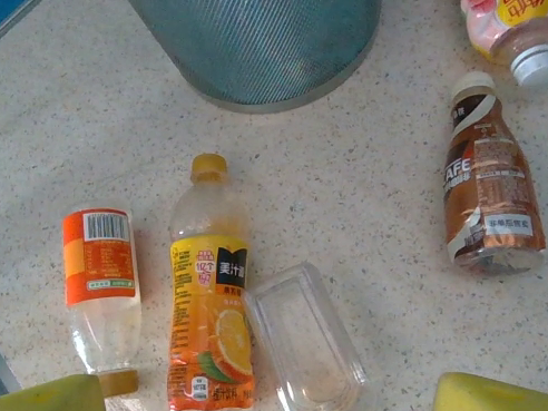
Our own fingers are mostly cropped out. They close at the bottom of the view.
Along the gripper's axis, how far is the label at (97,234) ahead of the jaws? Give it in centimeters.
24.3 centimeters forward.

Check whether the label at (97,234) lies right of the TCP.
Nope.

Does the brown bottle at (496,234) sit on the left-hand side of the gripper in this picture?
Nope.

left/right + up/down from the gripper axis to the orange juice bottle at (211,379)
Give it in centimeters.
Go 3.5 centimeters to the left and 14.0 centimeters down.

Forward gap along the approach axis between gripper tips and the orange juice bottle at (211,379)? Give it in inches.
Roughly 5.7 inches ahead of the tips.

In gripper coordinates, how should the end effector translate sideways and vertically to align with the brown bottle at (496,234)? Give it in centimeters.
To line the gripper up with the brown bottle at (496,234) in its own frame, it should move 14.6 centimeters to the right and 4.9 centimeters down.

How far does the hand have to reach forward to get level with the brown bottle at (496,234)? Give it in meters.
Estimated 0.178 meters.

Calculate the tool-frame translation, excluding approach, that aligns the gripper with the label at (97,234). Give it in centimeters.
To line the gripper up with the label at (97,234) in its own frame, it should move 13.3 centimeters to the left and 8.2 centimeters down.

